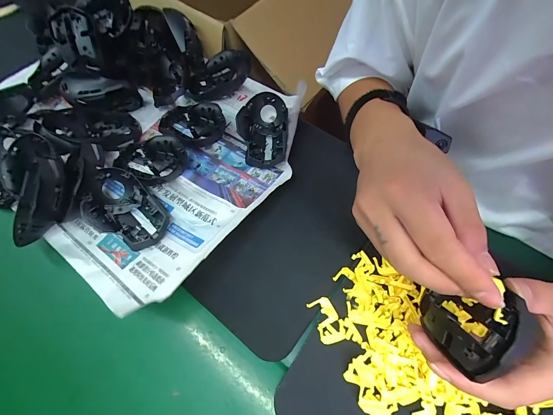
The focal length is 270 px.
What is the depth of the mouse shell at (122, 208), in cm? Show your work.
Endpoints: (83, 179), (167, 227)
Real size ≈ 12.5 cm
Apparent size = sqrt((167 - 83)^2 + (227 - 179)^2) = 97 px
Distance = focal length * real size / apparent size = 270 * 12.5 / 97 = 34.8 cm
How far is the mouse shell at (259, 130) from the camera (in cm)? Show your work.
Endpoints: (261, 92), (261, 168)
Real size ≈ 11.3 cm
Apparent size = 168 - 92 = 76 px
Distance = focal length * real size / apparent size = 270 * 11.3 / 76 = 40.1 cm
